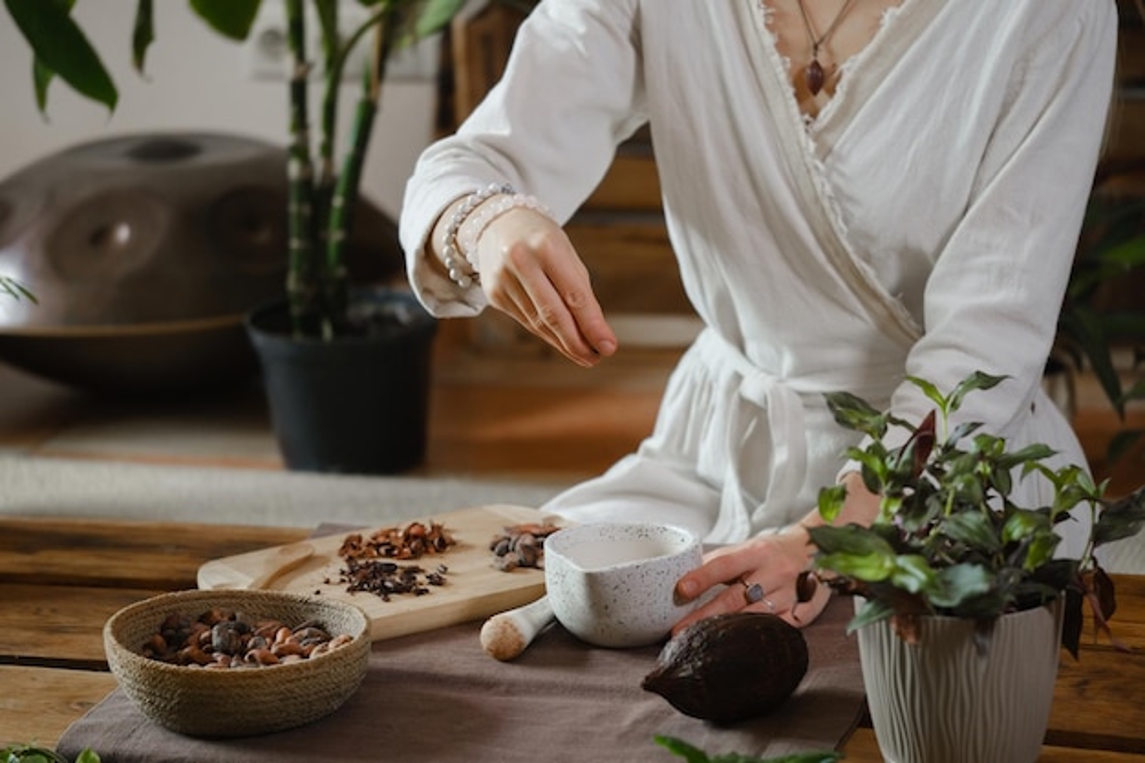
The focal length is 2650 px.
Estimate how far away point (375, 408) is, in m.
3.746
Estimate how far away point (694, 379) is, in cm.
239.7
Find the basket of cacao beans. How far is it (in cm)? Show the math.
Position in the image: (236, 659)
Edge pixels: (108, 661), (368, 657)
Size in the image = sqrt((368 - 108)^2 + (661 - 657)^2) = 260 px
Actual size: about 17.2 cm
Distance from the camera = focal length * actual size / size in the image = 2650 * 17.2 / 260 = 175.3 cm
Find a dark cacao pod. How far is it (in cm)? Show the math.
Position in the image: (730, 666)
Edge pixels: (641, 685), (805, 650)
Size in the image = sqrt((805 - 641)^2 + (685 - 650)^2) = 168 px
Actual size: about 11.0 cm
Distance from the camera = focal length * actual size / size in the image = 2650 * 11.0 / 168 = 173.5 cm
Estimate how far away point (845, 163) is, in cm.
224.6
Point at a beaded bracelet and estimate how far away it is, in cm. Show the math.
Position in the image: (454, 225)
Edge pixels: (450, 279), (491, 183)
Size in the image = sqrt((491 - 450)^2 + (279 - 183)^2) = 104 px
Actual size: about 8.1 cm
Distance from the camera = focal length * actual size / size in the image = 2650 * 8.1 / 104 = 206.4 cm
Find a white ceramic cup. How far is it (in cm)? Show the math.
Position in the image: (619, 580)
Edge pixels: (545, 588), (699, 564)
Size in the image = sqrt((699 - 545)^2 + (588 - 564)^2) = 156 px
Actual size: about 10.9 cm
Distance from the camera = focal length * actual size / size in the image = 2650 * 10.9 / 156 = 185.2 cm
